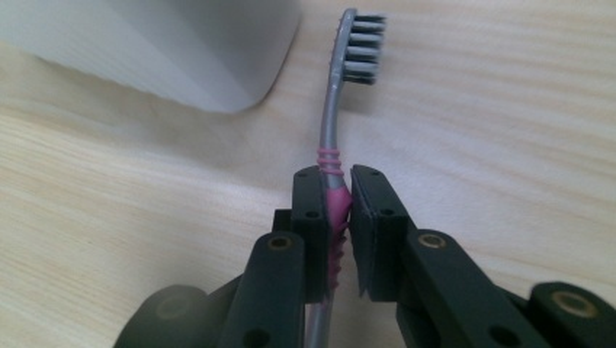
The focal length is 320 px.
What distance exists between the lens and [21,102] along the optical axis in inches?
6.22

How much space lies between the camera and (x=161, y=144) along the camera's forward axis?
5.63 inches

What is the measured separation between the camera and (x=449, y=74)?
13.1cm

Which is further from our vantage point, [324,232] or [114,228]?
[114,228]

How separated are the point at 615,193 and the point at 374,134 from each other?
91 mm

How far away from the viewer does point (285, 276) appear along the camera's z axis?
0.199 feet

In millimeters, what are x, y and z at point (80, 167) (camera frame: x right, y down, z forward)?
(-106, -3, 147)

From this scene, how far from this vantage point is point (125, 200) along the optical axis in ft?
0.462

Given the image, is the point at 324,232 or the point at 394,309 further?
the point at 394,309

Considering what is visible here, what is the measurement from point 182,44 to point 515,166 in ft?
0.411

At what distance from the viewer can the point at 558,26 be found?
0.423 ft

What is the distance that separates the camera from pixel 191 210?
13.6cm

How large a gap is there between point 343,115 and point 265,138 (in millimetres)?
35

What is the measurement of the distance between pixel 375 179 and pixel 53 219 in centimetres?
14.8

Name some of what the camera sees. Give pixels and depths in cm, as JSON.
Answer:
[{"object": "grey plastic toothbrush", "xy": [330, 122], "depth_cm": 9.9}]

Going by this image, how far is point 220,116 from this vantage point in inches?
5.58

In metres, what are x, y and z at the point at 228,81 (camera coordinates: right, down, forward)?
(-0.027, -0.033, 0.111)

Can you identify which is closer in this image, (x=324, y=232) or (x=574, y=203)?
(x=324, y=232)
